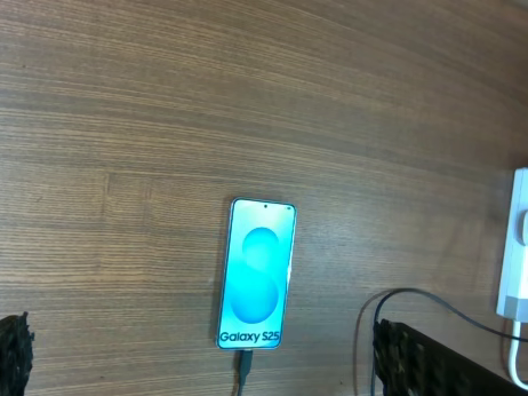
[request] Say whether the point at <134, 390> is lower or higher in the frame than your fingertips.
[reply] In the frame, the point at <134, 390> appears lower than the fingertips.
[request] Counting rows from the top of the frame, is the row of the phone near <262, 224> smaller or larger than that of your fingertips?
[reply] The row number is smaller for the phone near <262, 224>.
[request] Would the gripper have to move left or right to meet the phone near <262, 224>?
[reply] Hmm, right.
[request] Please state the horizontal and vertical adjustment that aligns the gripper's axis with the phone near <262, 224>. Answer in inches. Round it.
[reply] It's 2 inches right and 4 inches down in the gripper's frame.
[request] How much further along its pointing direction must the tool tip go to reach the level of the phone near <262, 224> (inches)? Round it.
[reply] 10 inches in the pointing direction.
